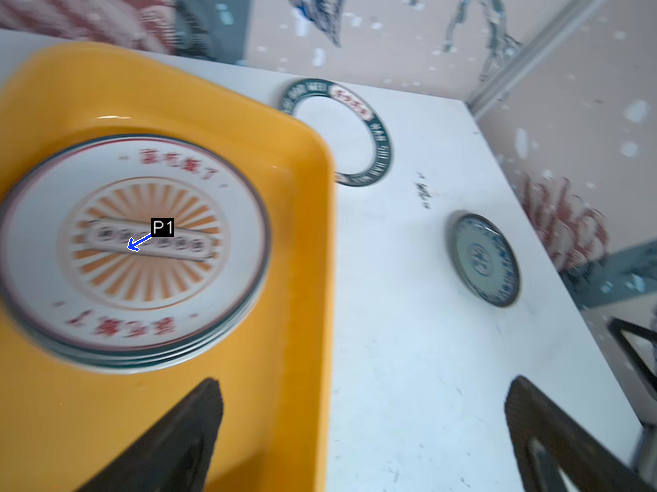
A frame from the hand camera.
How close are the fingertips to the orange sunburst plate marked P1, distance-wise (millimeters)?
About 236 millimetres from the orange sunburst plate marked P1.
